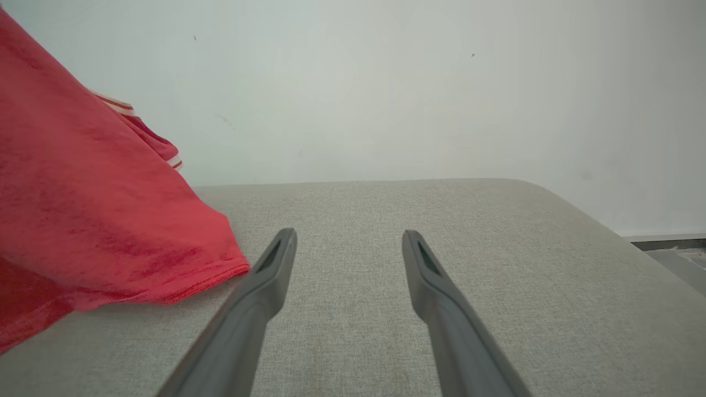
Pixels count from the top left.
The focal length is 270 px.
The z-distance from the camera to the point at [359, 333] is 19.3 centimeters.
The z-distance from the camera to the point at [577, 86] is 55.8 centimeters.
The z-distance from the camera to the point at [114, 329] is 19.5 centimeters.
